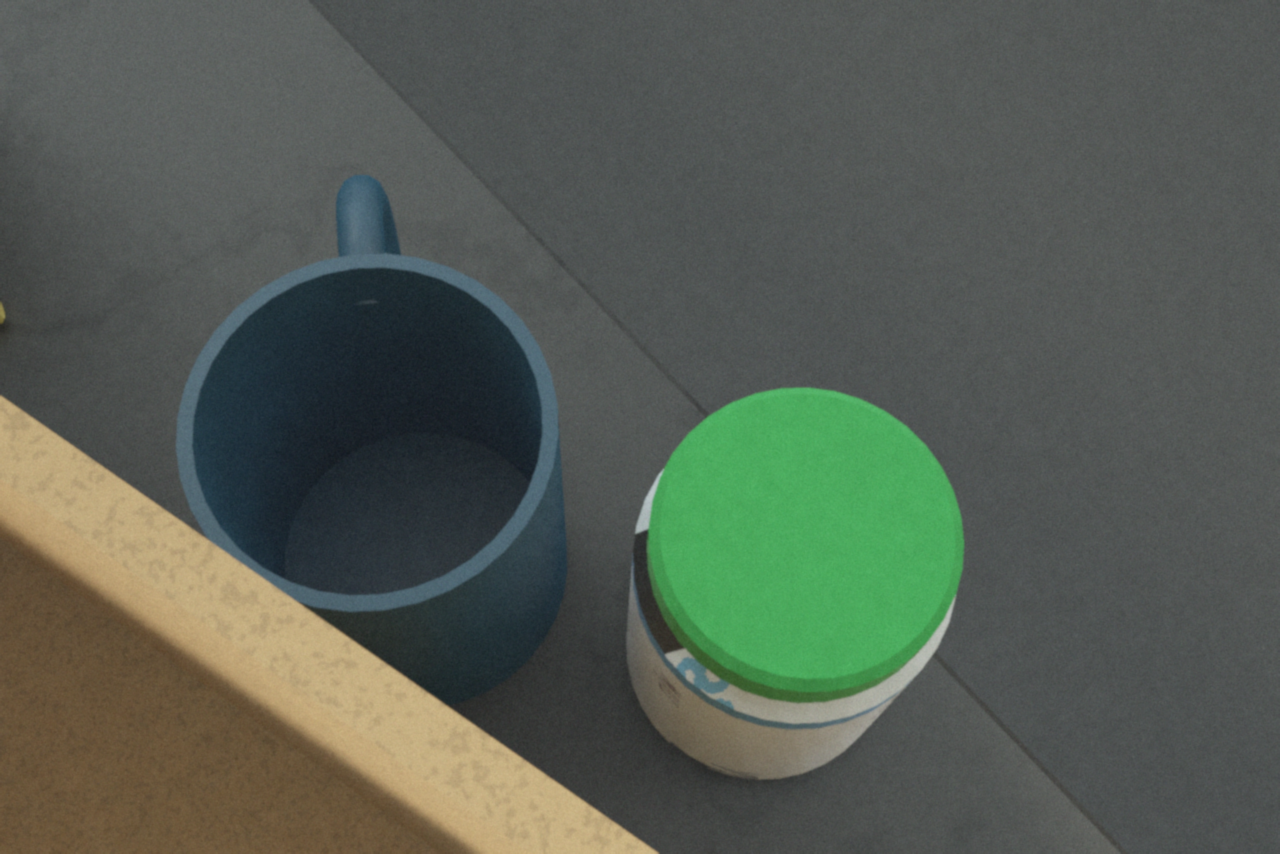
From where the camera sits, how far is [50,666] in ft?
1.276

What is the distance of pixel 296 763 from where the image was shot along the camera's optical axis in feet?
1.256

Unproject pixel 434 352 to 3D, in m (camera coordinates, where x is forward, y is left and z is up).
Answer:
(0.359, 0.045, 0.016)

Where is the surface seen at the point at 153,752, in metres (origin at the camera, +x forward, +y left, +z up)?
(0.383, 0.114, -0.076)

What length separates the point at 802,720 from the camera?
30.8 centimetres

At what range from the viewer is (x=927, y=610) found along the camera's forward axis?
0.971 feet

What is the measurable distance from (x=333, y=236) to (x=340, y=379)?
78 millimetres

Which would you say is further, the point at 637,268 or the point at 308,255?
the point at 637,268

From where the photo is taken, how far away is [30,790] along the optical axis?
37.9cm

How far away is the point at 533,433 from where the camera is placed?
35.9 cm

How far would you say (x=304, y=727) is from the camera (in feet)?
0.803

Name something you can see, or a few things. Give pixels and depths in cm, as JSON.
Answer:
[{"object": "mug", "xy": [386, 456], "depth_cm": 40.8}]

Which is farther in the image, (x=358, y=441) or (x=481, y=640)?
(x=358, y=441)

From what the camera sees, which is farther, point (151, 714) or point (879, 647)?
point (151, 714)

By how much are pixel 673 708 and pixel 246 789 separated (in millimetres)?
107

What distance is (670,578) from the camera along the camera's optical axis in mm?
297

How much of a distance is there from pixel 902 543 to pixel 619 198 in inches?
43.24

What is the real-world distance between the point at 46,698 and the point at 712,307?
0.991m
